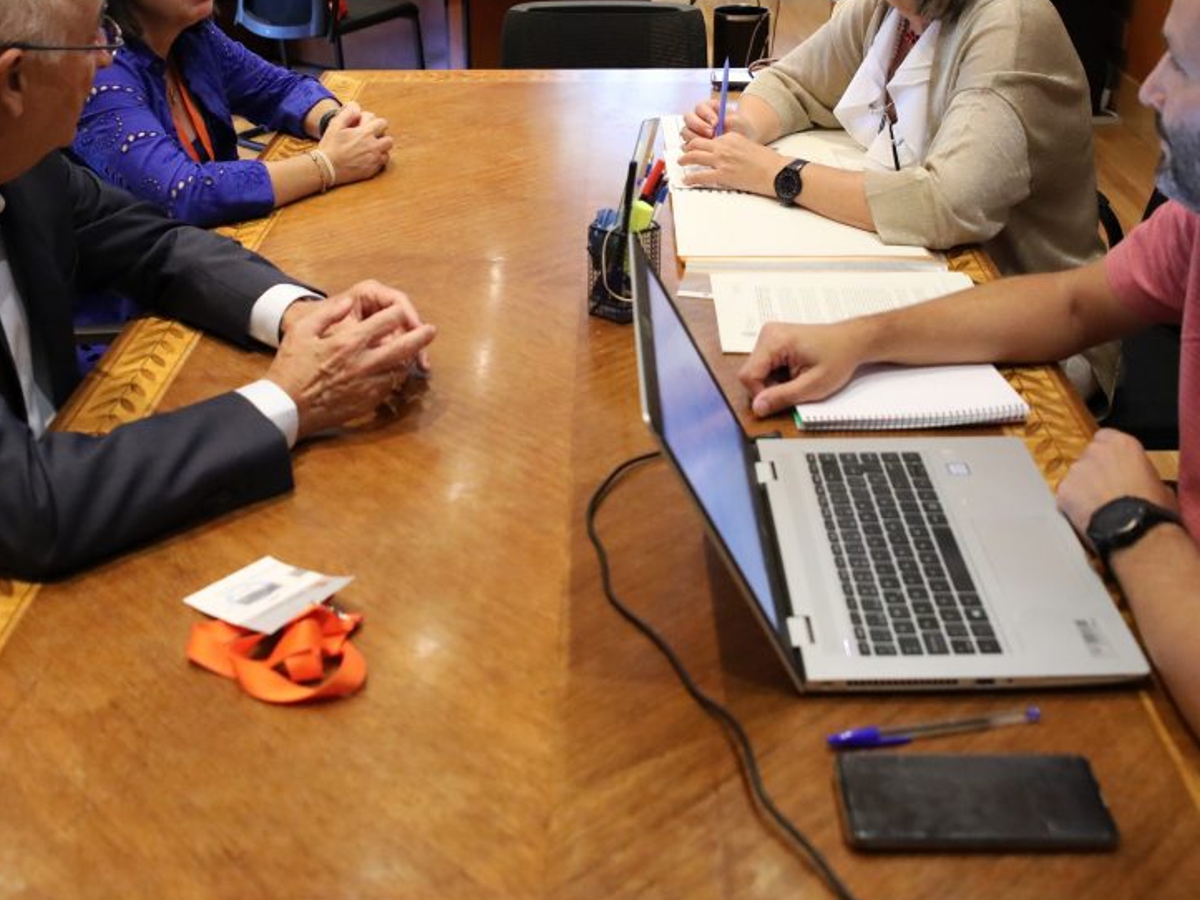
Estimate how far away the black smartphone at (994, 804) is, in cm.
91.7
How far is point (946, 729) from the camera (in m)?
0.99
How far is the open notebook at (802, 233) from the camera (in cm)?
190.3
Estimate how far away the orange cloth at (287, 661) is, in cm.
106.9
